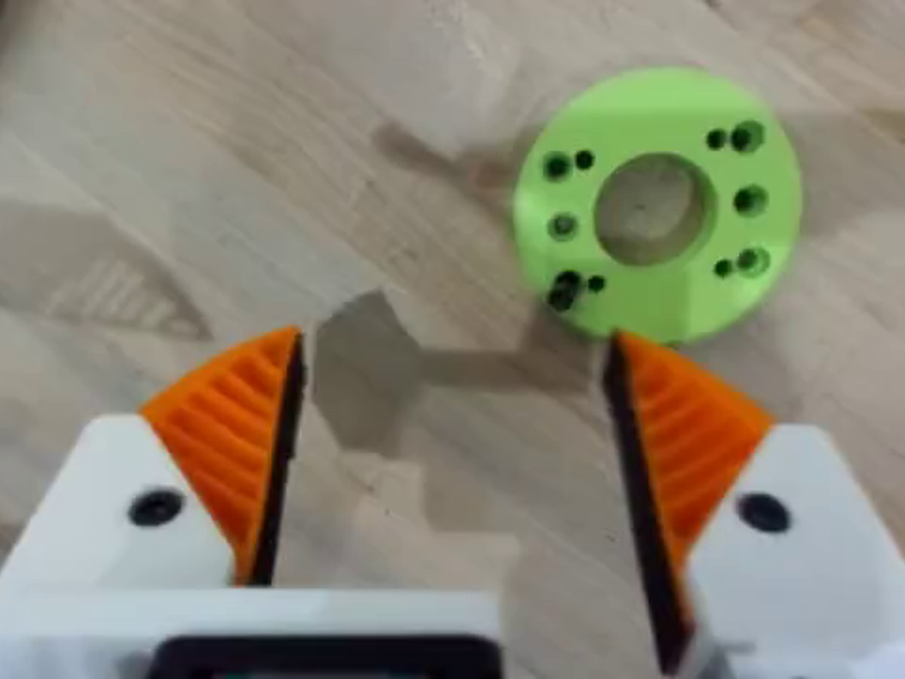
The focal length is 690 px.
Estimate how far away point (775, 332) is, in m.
0.240
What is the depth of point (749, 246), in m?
0.216
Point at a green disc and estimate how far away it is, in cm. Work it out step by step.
Location: (660, 112)
Edges: (517, 188), (798, 219)
Apparent span = sqrt((798 - 517)^2 + (219 - 188)^2) = 283 px
True span: about 8.7 cm
Distance from the camera = focal length * true span / apparent span = 690 * 8.7 / 283 = 21.2 cm
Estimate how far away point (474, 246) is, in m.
0.249
